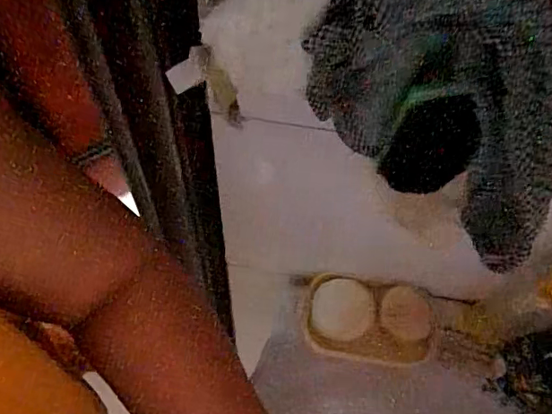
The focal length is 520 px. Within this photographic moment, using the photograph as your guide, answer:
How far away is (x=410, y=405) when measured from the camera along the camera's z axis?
1.658 feet

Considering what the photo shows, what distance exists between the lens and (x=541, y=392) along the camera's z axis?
1.570 ft

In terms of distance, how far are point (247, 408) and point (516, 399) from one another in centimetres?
29.3

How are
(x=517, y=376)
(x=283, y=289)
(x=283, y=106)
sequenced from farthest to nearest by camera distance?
(x=283, y=289)
(x=517, y=376)
(x=283, y=106)

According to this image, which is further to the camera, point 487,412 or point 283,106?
point 487,412

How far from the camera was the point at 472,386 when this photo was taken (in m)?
0.502

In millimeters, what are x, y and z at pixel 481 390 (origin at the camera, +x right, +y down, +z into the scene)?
(196, 175, 501)

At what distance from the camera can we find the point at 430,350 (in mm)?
512

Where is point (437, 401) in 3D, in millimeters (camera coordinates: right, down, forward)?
(155, 187, 504)

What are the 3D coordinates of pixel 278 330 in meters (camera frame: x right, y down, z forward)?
(0.002, 0.125, 0.531)

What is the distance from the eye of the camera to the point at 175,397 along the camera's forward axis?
0.319 metres

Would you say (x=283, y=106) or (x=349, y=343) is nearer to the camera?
(x=283, y=106)

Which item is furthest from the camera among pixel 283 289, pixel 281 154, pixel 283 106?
pixel 283 289

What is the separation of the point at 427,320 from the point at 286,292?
0.145 m

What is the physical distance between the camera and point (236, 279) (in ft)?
1.832

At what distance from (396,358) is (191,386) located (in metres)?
0.256

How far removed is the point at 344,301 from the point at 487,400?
161mm

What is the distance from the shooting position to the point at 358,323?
0.516 metres

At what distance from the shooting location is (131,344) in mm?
316

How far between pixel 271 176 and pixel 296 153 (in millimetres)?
42

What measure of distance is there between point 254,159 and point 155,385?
0.180 meters

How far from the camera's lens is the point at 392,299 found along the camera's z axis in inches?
20.40
